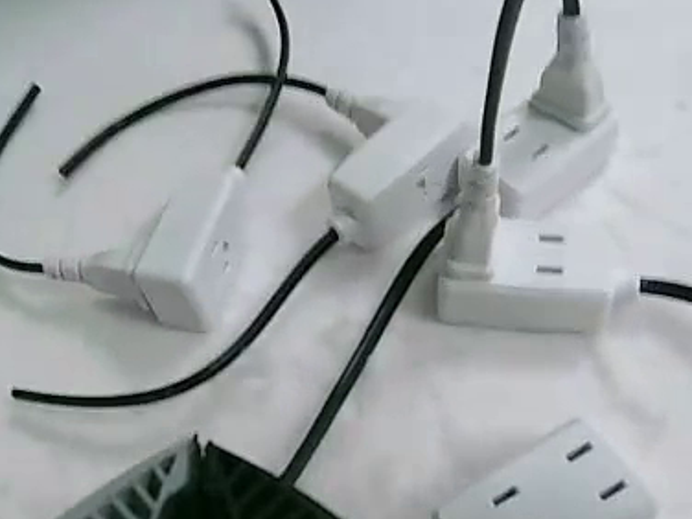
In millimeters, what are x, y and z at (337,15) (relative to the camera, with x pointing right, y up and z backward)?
(-4, 103, -359)

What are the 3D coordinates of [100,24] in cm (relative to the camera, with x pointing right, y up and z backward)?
(-11.3, 10.8, -37.9)

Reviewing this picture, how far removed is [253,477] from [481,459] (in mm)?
134

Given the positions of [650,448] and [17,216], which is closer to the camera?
[650,448]

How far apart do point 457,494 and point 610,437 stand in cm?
5.3

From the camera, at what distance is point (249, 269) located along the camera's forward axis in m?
0.28

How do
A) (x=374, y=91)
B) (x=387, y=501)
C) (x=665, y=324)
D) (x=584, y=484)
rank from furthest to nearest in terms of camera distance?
1. (x=374, y=91)
2. (x=665, y=324)
3. (x=387, y=501)
4. (x=584, y=484)

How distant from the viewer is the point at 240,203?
0.28 m

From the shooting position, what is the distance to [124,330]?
269 millimetres

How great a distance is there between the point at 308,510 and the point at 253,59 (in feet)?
0.90

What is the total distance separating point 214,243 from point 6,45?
0.632 ft

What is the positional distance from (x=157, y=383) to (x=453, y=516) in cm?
10.3

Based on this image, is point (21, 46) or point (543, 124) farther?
point (21, 46)

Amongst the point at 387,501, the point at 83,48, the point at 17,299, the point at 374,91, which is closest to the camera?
the point at 387,501

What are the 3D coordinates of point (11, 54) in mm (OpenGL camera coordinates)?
(-153, 94, -374)

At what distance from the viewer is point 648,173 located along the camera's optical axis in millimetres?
287

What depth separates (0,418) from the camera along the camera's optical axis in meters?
0.25

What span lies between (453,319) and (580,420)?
54mm

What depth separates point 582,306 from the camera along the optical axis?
0.24 m

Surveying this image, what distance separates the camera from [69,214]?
0.31 metres

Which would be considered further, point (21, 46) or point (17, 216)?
point (21, 46)

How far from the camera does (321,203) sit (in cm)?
29.4

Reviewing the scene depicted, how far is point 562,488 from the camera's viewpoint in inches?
7.95
